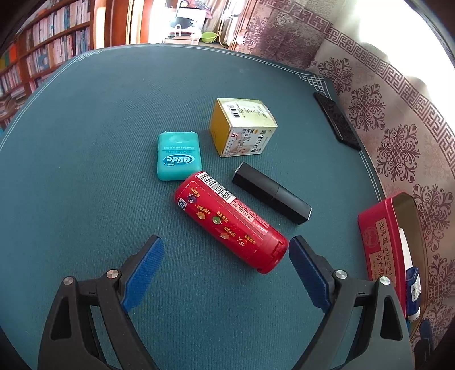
Input: what depth is the teal floss case at
(in centimeters)
Output: 14.7
Input: Can u tell how long the red cylindrical container @ column 199, row 195 is
(in centimeters)
Output: 9.1
Input: Ignore everything else; how wide is the red cylindrical container @ column 199, row 195 (centimeters)?
Output: 3.2
Input: gripper aperture needed for the teal floss case (centimeters)?
Output: 3.8
Input: How do the red cylindrical container @ column 199, row 195 and the black phone compare, which is closer to the camera?
Output: red cylindrical container
